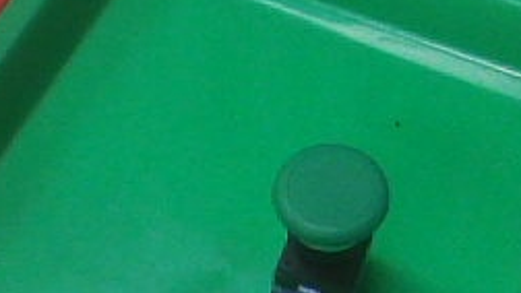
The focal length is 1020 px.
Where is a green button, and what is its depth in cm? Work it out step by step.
Pixel: (331, 192)
Edges: (273, 198), (387, 198)
Size in pixels = 387 - 273 = 114 px
Physical size ≈ 3.7 cm
Distance = focal length · physical size / size in pixels = 1020 · 3.7 / 114 = 33.1 cm
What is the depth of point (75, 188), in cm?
42.0
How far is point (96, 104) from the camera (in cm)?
44.0
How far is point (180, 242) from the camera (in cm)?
41.0
